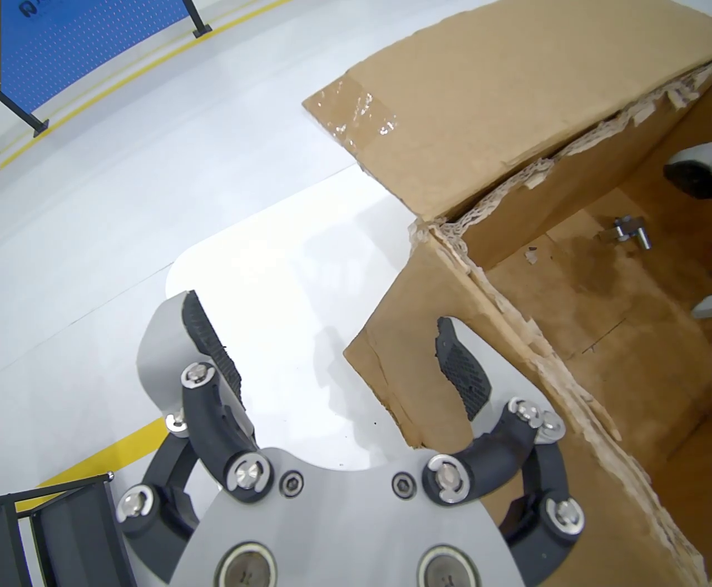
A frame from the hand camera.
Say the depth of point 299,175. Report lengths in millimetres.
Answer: 1193 millimetres
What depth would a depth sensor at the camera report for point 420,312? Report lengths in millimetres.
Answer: 132 millimetres
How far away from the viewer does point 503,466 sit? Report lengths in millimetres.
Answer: 66 millimetres
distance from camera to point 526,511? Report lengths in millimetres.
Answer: 66 millimetres
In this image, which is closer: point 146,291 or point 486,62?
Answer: Point 486,62
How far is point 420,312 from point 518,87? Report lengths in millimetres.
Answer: 125 millimetres
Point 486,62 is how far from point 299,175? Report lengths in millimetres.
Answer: 1175 millimetres
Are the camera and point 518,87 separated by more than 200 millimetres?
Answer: No
